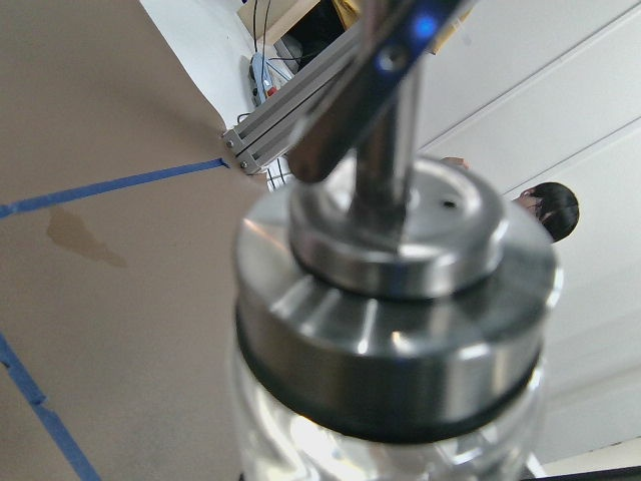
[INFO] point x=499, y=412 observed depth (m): 0.158
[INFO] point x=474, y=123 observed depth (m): 2.048
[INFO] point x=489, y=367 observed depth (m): 0.143
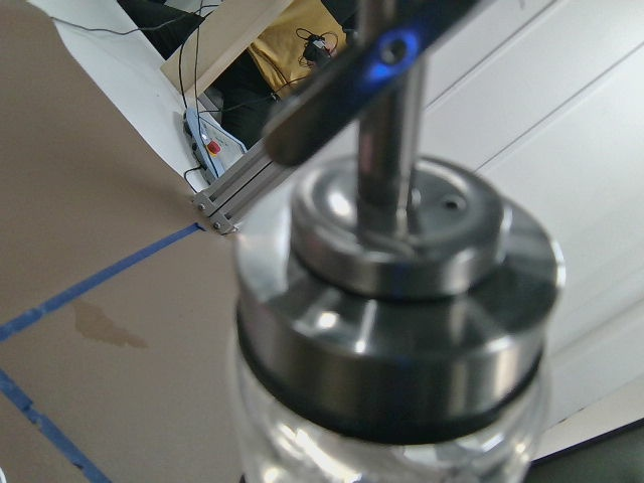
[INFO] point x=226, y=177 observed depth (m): 0.627
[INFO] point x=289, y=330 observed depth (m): 0.123
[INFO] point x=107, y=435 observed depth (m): 0.328
